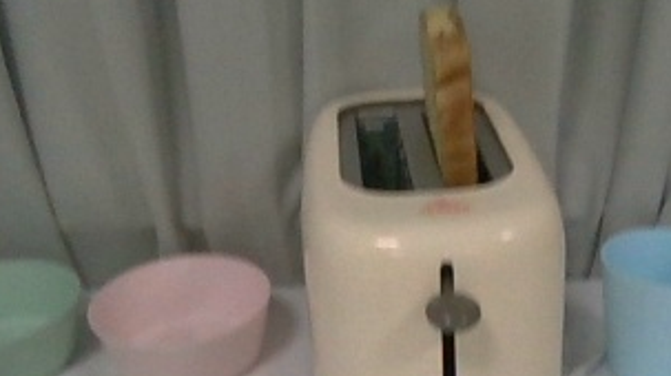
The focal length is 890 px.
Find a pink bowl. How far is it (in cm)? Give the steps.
Pixel: (182, 321)
Edge pixels: (91, 325), (264, 325)
Size in pixels = 264 - 91 = 173 px
True size ≈ 11.4 cm
Depth = focal length · true size / size in pixels = 890 · 11.4 / 173 = 58.6 cm
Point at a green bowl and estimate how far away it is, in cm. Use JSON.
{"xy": [29, 301], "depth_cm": 62.6}
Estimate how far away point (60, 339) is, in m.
0.579
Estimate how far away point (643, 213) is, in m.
0.629
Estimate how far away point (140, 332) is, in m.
0.610
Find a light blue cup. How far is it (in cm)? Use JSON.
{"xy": [669, 346], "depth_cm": 52.7}
